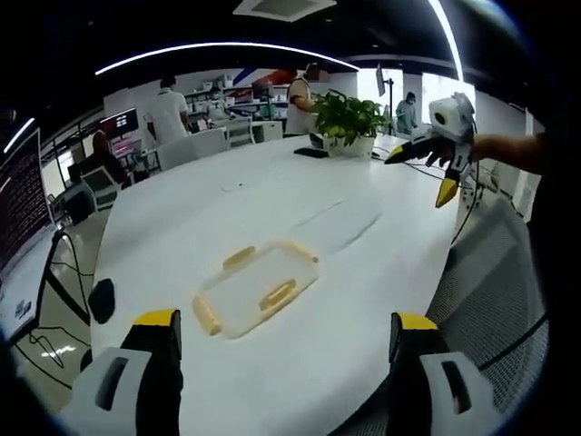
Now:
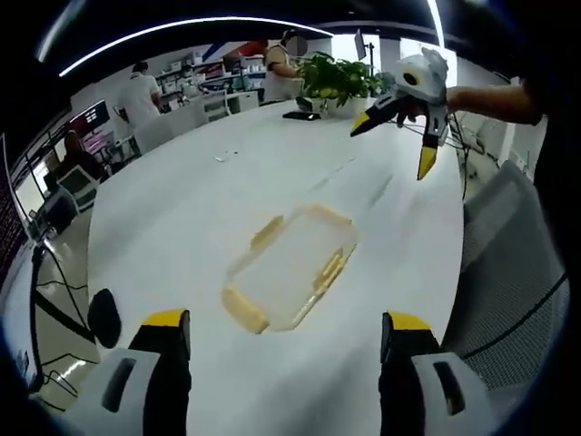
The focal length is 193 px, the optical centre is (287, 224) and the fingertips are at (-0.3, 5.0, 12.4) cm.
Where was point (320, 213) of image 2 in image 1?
[292, 248]
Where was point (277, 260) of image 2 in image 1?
[242, 282]
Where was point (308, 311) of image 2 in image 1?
[255, 326]
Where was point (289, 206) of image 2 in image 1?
[266, 239]
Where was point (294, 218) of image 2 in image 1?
[269, 250]
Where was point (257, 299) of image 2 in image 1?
[218, 310]
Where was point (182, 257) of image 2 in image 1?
[172, 267]
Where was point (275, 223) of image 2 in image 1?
[246, 252]
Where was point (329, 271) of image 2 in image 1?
[276, 296]
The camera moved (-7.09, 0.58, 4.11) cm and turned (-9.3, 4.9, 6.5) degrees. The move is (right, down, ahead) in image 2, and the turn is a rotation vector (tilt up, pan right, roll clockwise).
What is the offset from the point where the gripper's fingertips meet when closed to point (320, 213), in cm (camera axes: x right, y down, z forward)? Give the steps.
Match in image 1: (292, 248)
Lens distortion: small
Corrected for the turn = (292, 248) rotated by (9.3, -4.9, -6.5) degrees = (276, 217)
Parallax in x = 276 - 320 = -44 px
Pixels from centre = 276 - 287 = -11 px
Depth = (focal length · move right - pixels from centre · move ahead) / parallax = (193 · (-7.09) - (-11) · 4.11) / (-44) = (-1368.37 - (-45.21)) / (-44) = -1323.16 / (-44) = 30.1 cm
Right of the camera ≈ 5.3 cm
Down from the camera ≈ -1.8 cm
From the fingertips = (right, down, depth) - fingertips = (5.3, -1.8, 30.1) - (-0.3, 5.0, 12.4) = (5.6, -6.8, 17.7) cm
If I closed now, would that point be between the fingertips? no
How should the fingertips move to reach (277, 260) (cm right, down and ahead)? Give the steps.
Match in image 1: (242, 282)
Lens distortion: small
Corrected for the turn = (242, 282) rotated by (9.3, -4.9, -6.5) degrees = (231, 256)
Parallax in x = 231 - 277 = -46 px
Pixels from centre = 231 - 287 = -56 px
Depth = (focal length · move right - pixels from centre · move ahead) / parallax = (193 · (-7.09) - (-56) · 4.11) / (-46) = (-1368.37 - (-230.16)) / (-46) = -1138.21 / (-46) = 24.7 cm
Right of the camera = (x - centre x) · depth / focal length = (277 - 287) · 24.7 / 193 = -1.3 cm
Down from the camera = (y - centre y) · depth / focal length = (260 - 224) · 24.7 / 193 = 4.6 cm
From the fingertips = (right, down, depth) - fingertips = (-1.3, 4.6, 24.7) - (-0.3, 5.0, 12.4) = (-1.0, -0.4, 12.3) cm
If I closed now, would that point be between the fingertips? no
